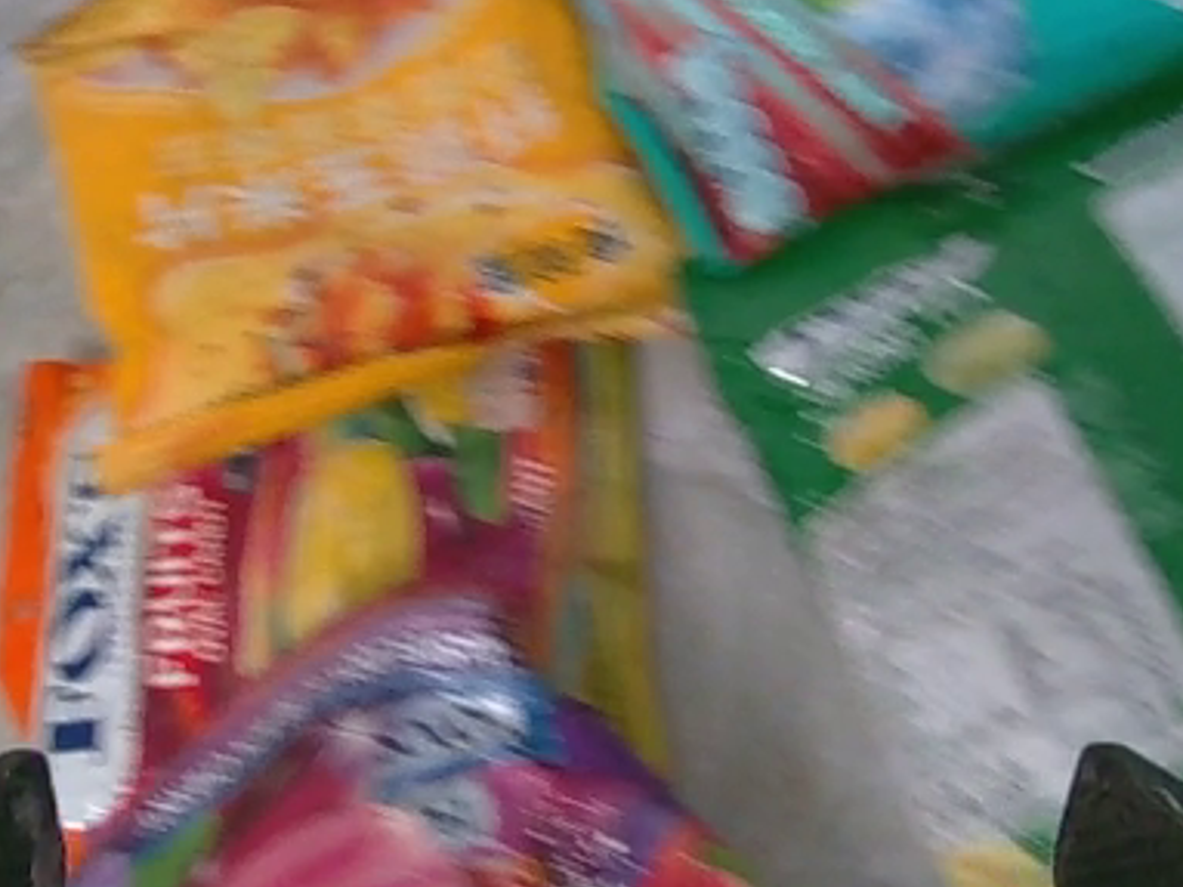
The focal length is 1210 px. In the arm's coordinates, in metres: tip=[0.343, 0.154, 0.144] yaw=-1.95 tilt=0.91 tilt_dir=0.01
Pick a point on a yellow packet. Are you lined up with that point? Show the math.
Yellow packet: pixel (344, 162)
Going straight down, the gripper lands at: (913, 824)
Error right in the image ≈ -0.097 m
Error up in the image ≈ 0.135 m
Image right, in the arm's axes = (cos(yaw), sin(yaw)) = (cos(-1.95), sin(-1.95)) = (-0.370, -0.929)
Image up, in the arm's axes = (-sin(yaw), cos(yaw)) = (0.929, -0.370)
Move = error right * image right + error up * image up = -0.097 * (-0.370, -0.929) + 0.135 * (0.929, -0.370) = (0.161, 0.040) m
Goal = tip + move = (0.343, 0.154) + (0.161, 0.040) = (0.504, 0.194) m
Length of the move = sqrt(0.161^2 + 0.040^2) = 0.166 m
Lined up (within 0.02 m)? 0.166 >= 0.02, so no
